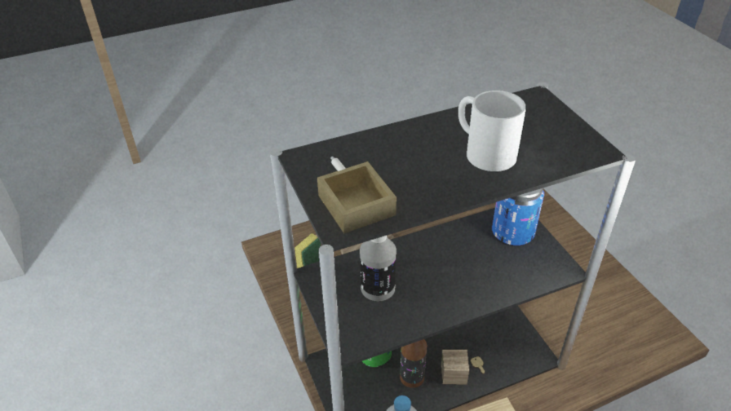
the spot at x=316, y=245 z-depth ... 1.47 meters
distance from camera to the jar at x=517, y=218 ... 1.23 meters
camera-nearest of the bottle at x=378, y=268 and the block at x=454, y=367 ... the bottle
the spot at x=214, y=380 z distance from camera ... 2.12 meters
farther of the mug at x=493, y=133 and the spot at x=693, y=304 ... the spot at x=693, y=304
